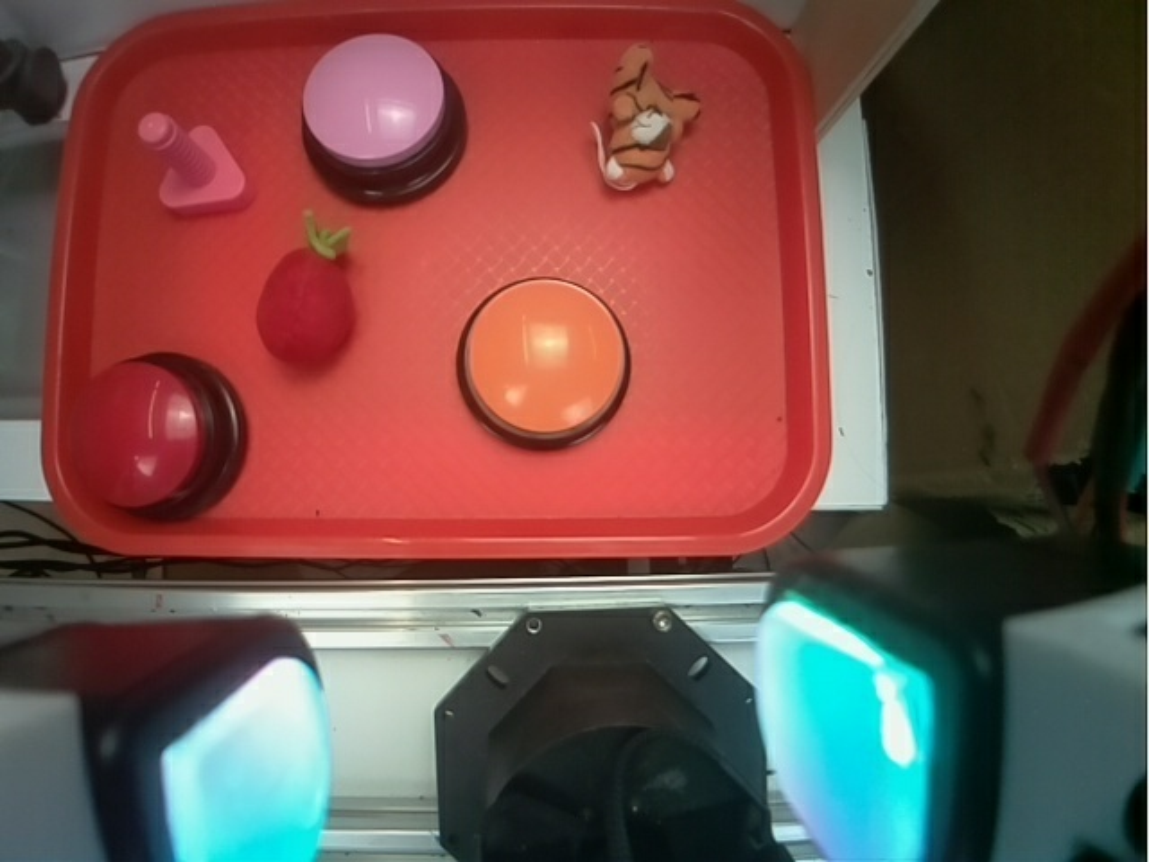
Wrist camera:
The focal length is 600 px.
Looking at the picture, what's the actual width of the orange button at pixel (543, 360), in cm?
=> 7.9 cm
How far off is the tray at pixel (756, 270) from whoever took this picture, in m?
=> 0.319 m
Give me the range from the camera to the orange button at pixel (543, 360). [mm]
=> 275 mm
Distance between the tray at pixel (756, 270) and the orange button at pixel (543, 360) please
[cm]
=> 13.6 cm
